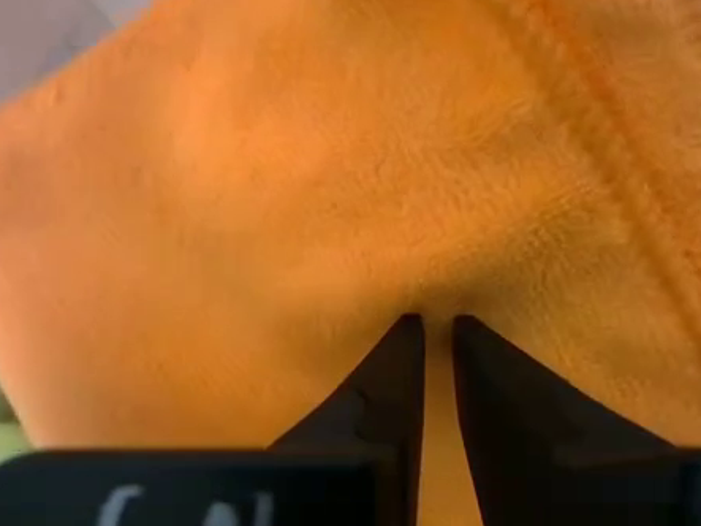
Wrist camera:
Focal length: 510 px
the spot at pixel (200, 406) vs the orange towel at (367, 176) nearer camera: orange towel at (367, 176)
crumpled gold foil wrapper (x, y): not in this picture
